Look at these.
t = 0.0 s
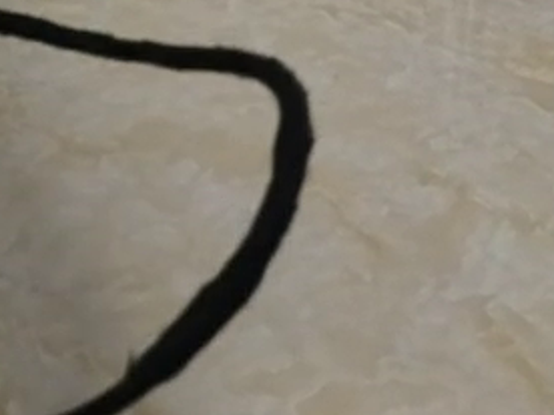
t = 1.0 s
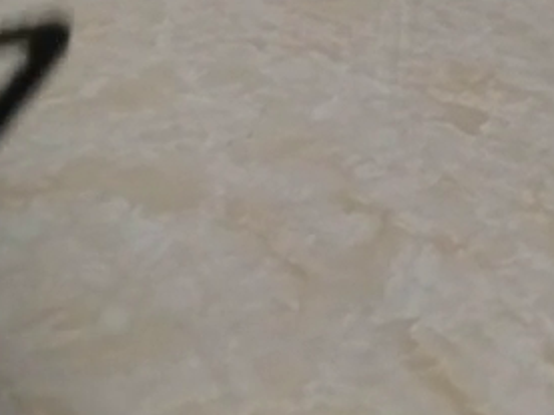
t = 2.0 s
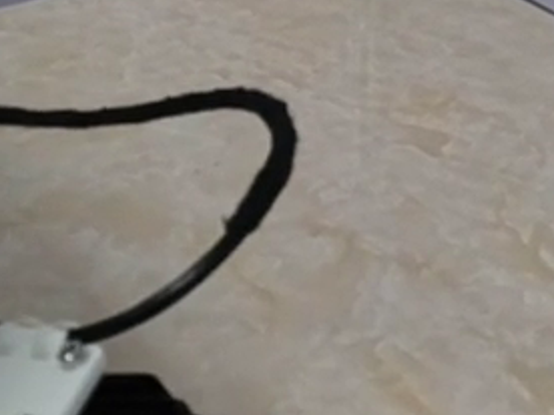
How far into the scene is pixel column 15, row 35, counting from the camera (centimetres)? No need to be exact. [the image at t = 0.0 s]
59 centimetres or so.
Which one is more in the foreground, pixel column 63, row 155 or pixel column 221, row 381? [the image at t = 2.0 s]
Pixel column 221, row 381 is closest.
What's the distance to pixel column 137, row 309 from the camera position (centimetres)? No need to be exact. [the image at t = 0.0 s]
That's 41 centimetres.
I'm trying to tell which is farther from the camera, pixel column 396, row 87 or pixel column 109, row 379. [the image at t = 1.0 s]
Pixel column 396, row 87 is further away.
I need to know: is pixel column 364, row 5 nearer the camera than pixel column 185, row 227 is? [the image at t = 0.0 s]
no
